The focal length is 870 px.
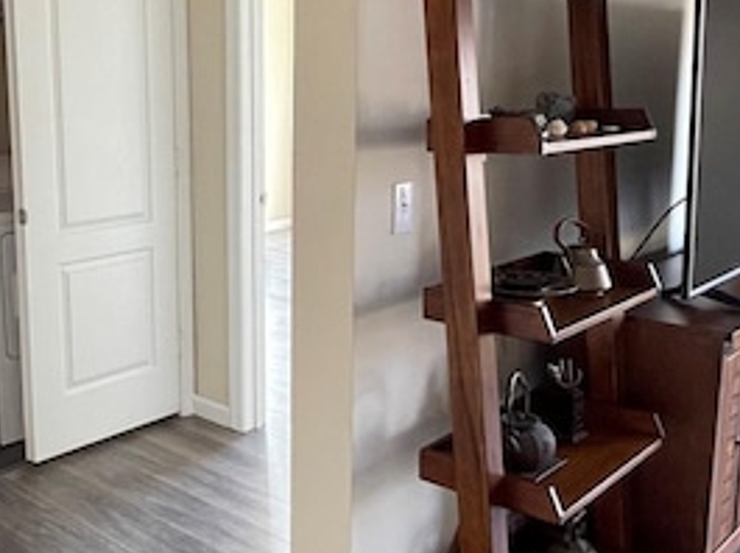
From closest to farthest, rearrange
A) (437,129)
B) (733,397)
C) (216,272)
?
(437,129), (733,397), (216,272)

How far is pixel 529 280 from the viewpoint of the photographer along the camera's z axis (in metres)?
2.14

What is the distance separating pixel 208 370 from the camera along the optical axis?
3.46m

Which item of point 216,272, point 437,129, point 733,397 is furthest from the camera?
point 216,272

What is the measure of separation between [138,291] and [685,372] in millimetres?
1818

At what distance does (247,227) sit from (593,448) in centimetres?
148

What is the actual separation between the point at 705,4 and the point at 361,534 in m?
1.56

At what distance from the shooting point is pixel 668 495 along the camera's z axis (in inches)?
99.3

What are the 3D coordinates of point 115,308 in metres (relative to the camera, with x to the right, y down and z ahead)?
(-0.95, 0.12, 3.15)

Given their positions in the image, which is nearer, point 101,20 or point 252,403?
point 101,20

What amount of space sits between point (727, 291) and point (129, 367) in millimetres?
1985

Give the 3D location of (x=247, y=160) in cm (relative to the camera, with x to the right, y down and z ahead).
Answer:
(-47, -44, 320)

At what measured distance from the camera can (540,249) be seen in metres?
2.72

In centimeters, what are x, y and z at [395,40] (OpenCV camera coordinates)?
(5, -53, 196)

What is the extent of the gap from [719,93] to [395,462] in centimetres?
129

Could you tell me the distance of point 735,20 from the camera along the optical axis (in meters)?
2.58

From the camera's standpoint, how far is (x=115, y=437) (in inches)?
128

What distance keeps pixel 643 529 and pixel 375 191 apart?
1244mm

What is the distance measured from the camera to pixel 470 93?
1.79m

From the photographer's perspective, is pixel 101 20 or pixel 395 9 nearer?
pixel 395 9

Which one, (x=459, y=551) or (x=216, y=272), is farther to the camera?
(x=216, y=272)

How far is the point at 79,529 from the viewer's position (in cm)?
261

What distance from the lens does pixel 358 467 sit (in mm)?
2099
